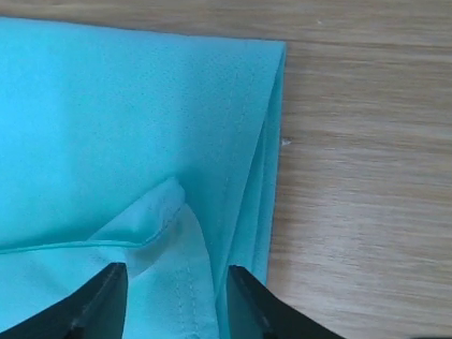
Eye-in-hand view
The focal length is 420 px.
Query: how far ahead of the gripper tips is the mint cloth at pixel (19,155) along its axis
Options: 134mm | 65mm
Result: 65mm
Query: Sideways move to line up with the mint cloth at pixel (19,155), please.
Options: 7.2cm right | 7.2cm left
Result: 7.2cm left
